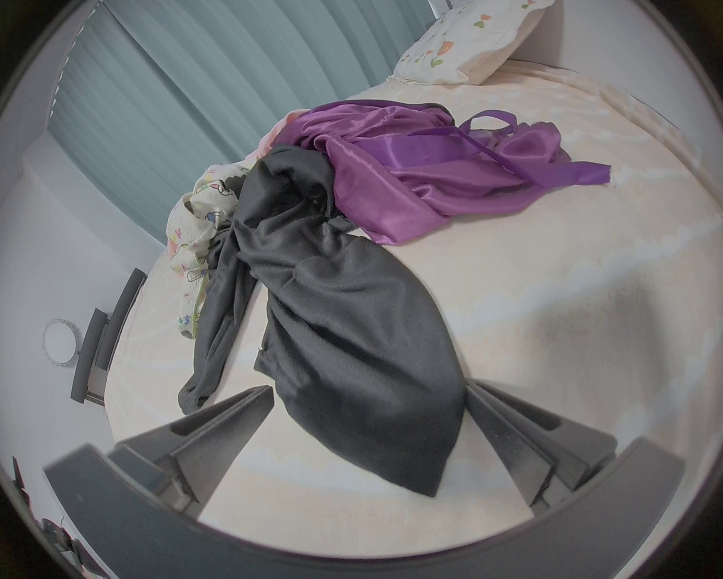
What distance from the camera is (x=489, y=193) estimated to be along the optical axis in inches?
4.24

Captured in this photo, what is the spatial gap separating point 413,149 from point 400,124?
1.23 inches

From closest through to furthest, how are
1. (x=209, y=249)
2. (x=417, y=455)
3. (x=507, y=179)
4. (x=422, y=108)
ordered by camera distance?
1. (x=417, y=455)
2. (x=507, y=179)
3. (x=422, y=108)
4. (x=209, y=249)

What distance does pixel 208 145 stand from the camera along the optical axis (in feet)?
3.45

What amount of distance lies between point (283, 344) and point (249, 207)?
0.417 ft

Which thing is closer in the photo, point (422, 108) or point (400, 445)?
point (400, 445)

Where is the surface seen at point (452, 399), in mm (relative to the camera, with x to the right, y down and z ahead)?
(40, 48, 77)

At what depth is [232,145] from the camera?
1098mm

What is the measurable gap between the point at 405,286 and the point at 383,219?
0.162 feet

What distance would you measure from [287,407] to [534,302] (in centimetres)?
14.7

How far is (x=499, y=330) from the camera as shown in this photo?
0.08m

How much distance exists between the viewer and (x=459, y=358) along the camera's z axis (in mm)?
87

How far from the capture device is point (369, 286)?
12.0 centimetres

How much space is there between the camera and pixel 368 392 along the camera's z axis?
3.58 inches

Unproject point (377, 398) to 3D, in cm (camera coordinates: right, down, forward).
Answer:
(0.8, 5.2, 8.8)

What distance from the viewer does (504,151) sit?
0.10m

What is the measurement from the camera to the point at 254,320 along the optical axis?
0.546ft

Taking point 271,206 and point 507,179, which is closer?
point 507,179

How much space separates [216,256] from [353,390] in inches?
8.84

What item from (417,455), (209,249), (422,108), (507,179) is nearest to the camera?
(417,455)

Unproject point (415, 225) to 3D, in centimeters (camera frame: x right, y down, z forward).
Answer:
(3.4, -4.0, 12.1)

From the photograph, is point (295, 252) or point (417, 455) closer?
point (417, 455)
